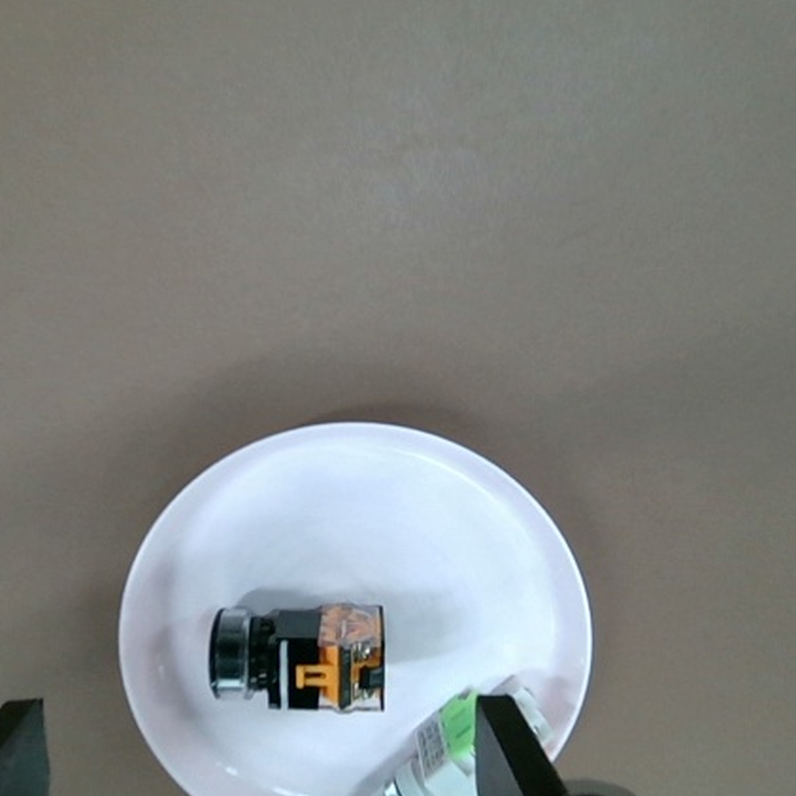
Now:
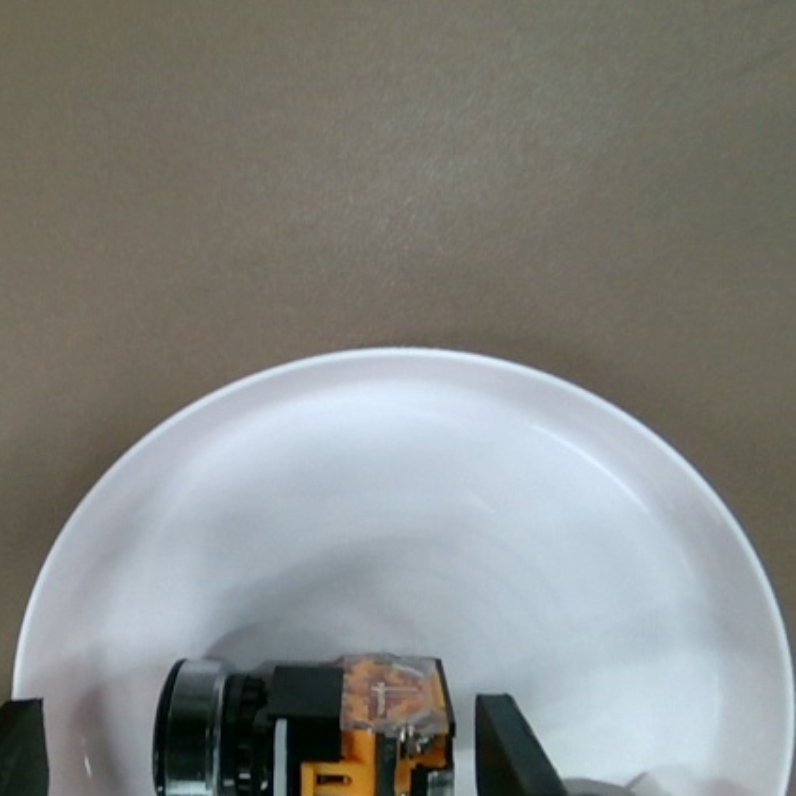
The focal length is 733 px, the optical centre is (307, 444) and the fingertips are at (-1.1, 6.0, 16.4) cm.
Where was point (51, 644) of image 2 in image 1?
[140, 602]
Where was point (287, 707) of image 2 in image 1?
[287, 633]
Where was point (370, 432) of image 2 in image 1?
[336, 468]
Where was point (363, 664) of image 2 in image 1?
[334, 610]
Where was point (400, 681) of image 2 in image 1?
[356, 619]
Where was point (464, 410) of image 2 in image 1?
[394, 455]
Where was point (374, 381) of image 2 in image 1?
[337, 439]
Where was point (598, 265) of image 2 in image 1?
[476, 362]
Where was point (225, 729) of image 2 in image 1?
[251, 648]
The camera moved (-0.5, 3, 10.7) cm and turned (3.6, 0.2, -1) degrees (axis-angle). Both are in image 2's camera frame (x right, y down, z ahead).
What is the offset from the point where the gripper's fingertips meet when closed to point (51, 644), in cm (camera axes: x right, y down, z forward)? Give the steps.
Match in image 1: (140, 602)
Lens distortion: small
With the camera's turn undone = (140, 602) rotated by (-3.6, -0.2, 1) degrees = (131, 648)
Parallax in x = 131 − 51 = 80 px
Pixels from centre = 131 − 307 = -176 px
Depth = (focal length × move right − pixels from centre × move ahead) / parallax = (733 × (-0.5) − (-176) × 10.7) / 80 = (-366.5 − (-1883.2)) / 80 = 1516.7 / 80 = 19.0 cm
Right of the camera = (x − centre x) × depth / focal length = (51 − 307) × 19.0 / 733 = -6.6 cm
Down from the camera = (y − centre y) × depth / focal length = (644 − 444) × 19.0 / 733 = 5.2 cm
Offset = (right, down, depth) − fingertips = (-6.6, 5.2, 19.0) − (-1.1, 6.0, 16.4) = (-5.5, -0.8, 2.6) cm
Is that point where the fingertips would close? no
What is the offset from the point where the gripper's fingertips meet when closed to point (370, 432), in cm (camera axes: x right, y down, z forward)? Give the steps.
Match in image 1: (336, 468)
Lens distortion: small
With the camera's turn undone = (336, 468) rotated by (-3.6, -0.2, 1) degrees = (333, 515)
Parallax in y = 515 − 432 = 83 px
Pixels from centre = 515 − 444 = 71 px
Depth = (focal length × move down − pixels from centre × move ahead) / parallax = (733 × 3 − 71 × 10.7) / 83 = (2199 − 759.7) / 83 = 1439.3 / 83 = 17.3 cm
Right of the camera = (x − centre x) × depth / focal length = (370 − 307) × 17.3 / 733 = 1.5 cm
Down from the camera = (y − centre y) × depth / focal length = (432 − 444) × 17.3 / 733 = -0.3 cm
Offset = (right, down, depth) − fingertips = (1.5, -0.3, 17.3) − (-1.1, 6.0, 16.4) = (2.6, -6.3, 0.9) cm
Is that point where the fingertips would close? no
